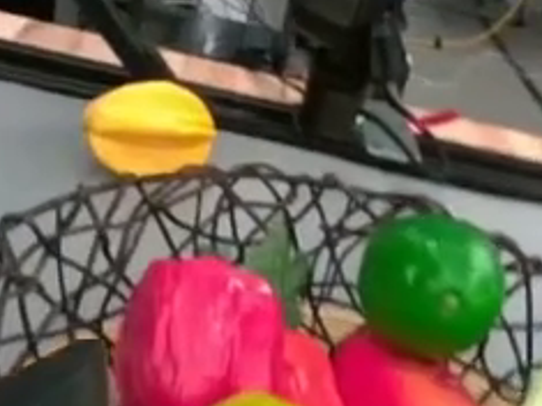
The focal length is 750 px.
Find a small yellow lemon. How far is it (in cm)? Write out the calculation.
Position in the image: (148, 128)
Edges: (87, 137), (212, 119)
Size in the image = √((212 - 87)² + (137 - 119)²) = 126 px
Actual size ≈ 9.2 cm
Distance = focal length × actual size / size in the image = 750 × 9.2 / 126 = 54.8 cm
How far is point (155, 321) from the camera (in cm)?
31.3
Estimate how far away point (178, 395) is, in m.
0.303
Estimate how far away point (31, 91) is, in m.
0.617
